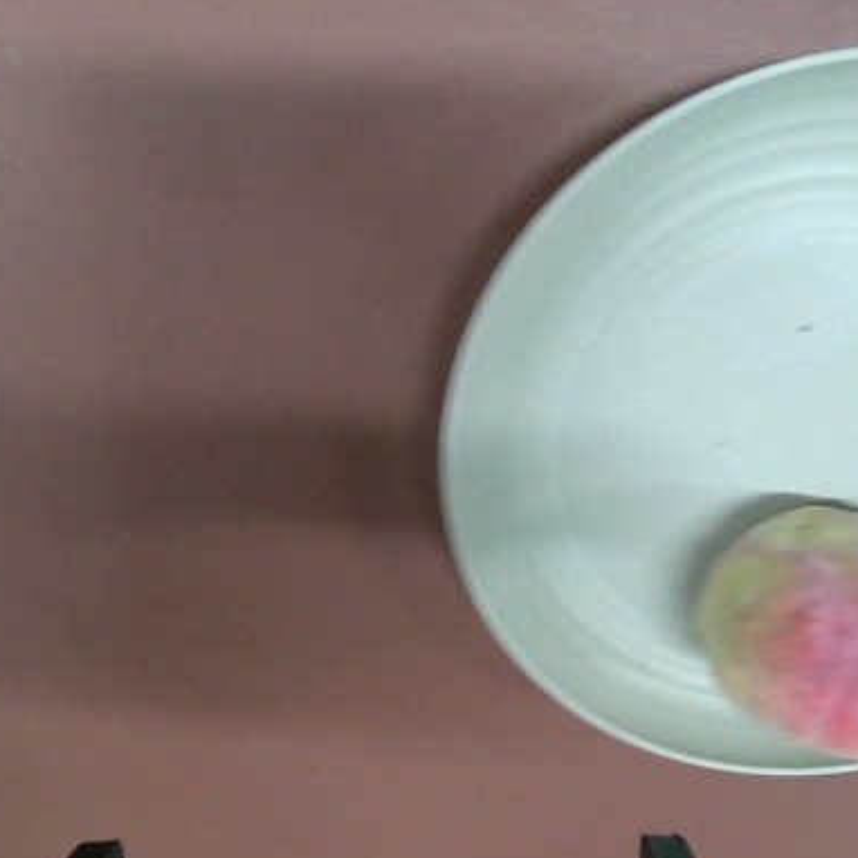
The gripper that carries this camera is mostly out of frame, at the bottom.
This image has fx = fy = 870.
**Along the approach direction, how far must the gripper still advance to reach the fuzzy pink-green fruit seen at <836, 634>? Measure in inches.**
Around 3.0 in.

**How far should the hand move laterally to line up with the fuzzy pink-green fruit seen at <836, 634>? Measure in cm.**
Right 12.0 cm.

